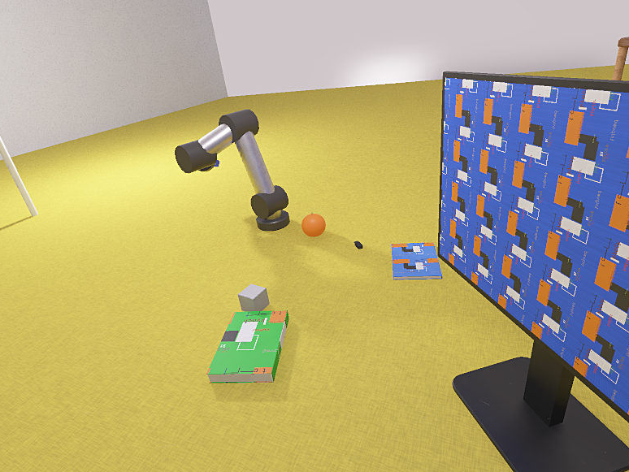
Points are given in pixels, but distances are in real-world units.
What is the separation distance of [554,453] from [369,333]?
14.87 inches

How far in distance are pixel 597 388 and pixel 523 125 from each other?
340mm

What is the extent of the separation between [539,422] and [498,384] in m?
0.083

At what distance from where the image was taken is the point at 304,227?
1.254 meters

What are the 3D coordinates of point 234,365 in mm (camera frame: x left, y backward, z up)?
(161, -762, -260)

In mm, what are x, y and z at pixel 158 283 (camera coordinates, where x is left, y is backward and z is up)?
(467, -1132, -143)

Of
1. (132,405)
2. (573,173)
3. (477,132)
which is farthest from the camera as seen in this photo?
(132,405)

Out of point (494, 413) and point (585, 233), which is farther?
point (494, 413)

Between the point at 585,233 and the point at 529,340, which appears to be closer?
the point at 585,233

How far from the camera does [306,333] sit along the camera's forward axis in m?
0.857

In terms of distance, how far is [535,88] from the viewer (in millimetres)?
461

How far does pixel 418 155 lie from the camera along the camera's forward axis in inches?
77.71

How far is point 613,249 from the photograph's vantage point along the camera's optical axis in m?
0.405

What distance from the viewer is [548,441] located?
56.5 centimetres

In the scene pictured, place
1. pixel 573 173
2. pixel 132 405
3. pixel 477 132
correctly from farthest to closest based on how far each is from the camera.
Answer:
pixel 132 405, pixel 477 132, pixel 573 173

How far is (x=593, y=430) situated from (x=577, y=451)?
51mm

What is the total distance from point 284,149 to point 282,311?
5.602 ft

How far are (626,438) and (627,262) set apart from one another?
353mm

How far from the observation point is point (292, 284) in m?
1.041

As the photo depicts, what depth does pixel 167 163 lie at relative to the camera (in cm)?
249.5

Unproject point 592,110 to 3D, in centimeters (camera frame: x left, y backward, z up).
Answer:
(-28.8, -39.5, 13.0)

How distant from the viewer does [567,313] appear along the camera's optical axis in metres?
0.486

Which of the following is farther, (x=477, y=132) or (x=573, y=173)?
(x=477, y=132)
